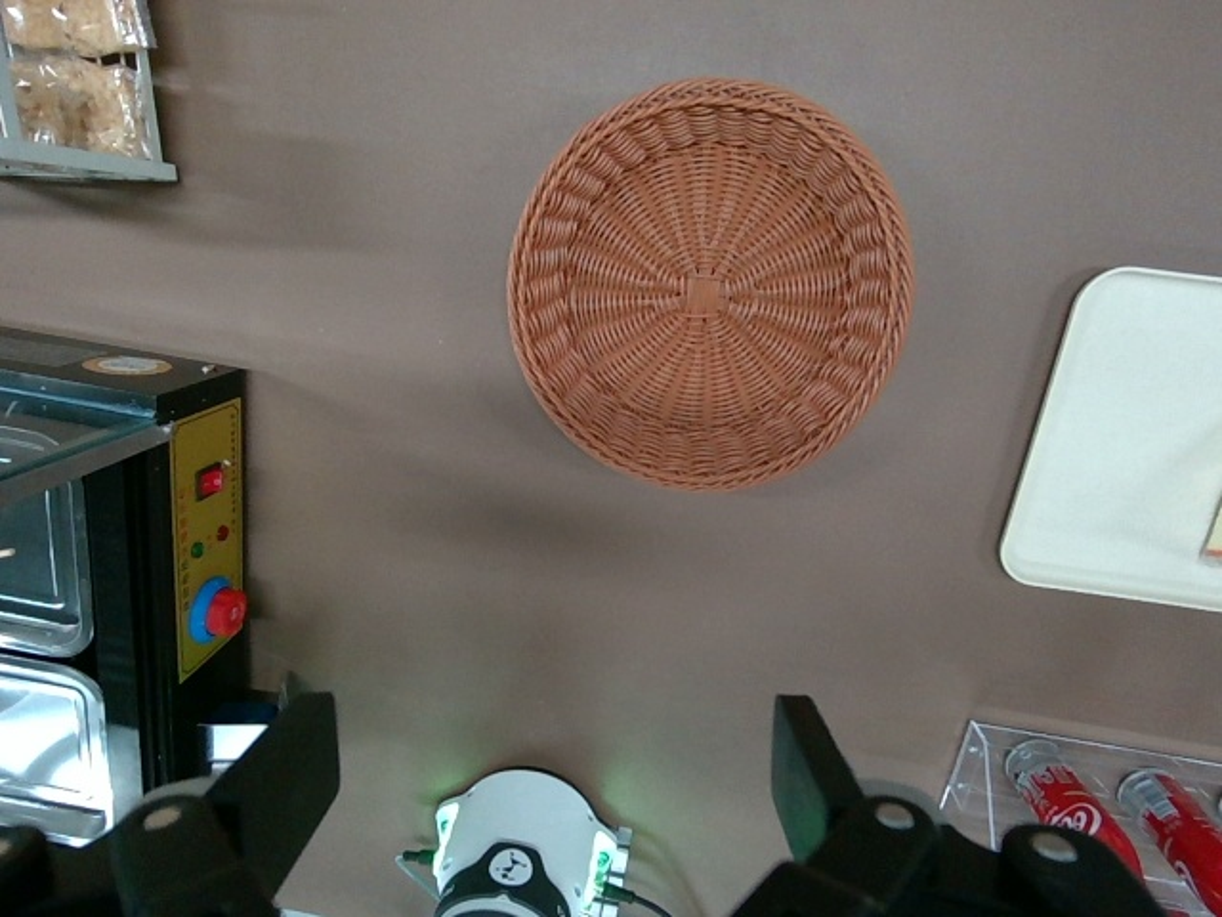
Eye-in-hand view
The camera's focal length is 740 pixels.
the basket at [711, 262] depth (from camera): 56.7 centimetres
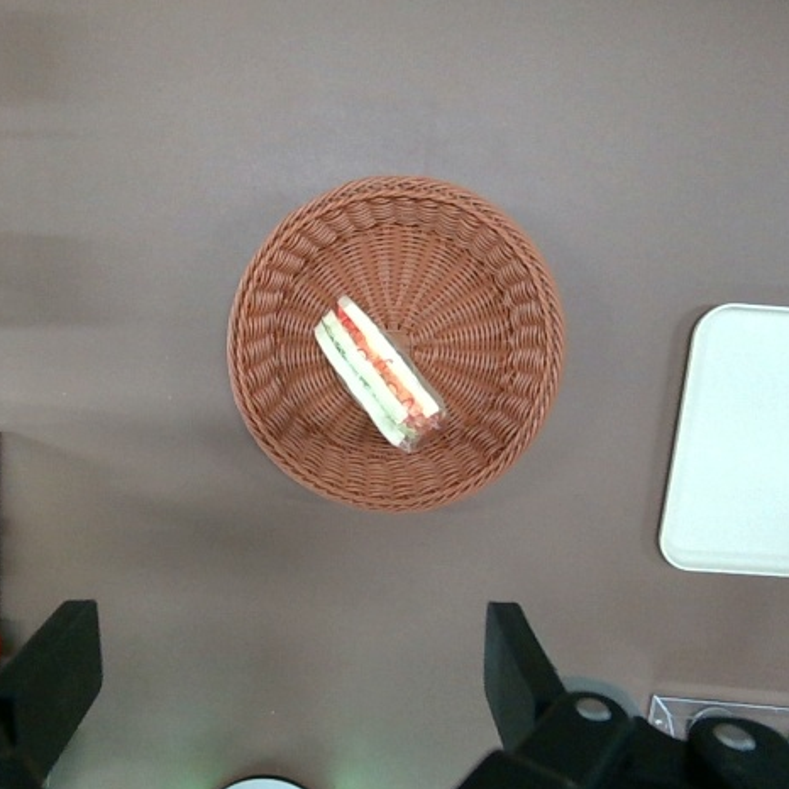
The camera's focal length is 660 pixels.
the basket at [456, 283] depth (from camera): 59.8 centimetres
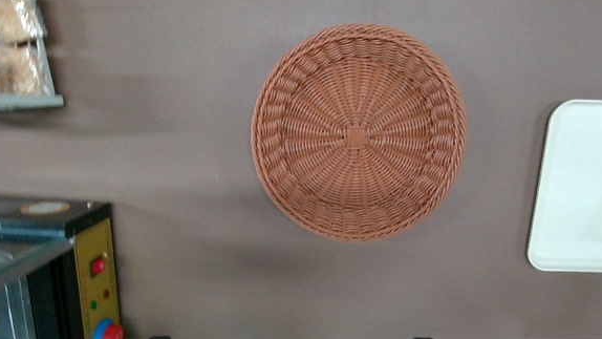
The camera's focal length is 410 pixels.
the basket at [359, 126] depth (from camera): 58.9 centimetres
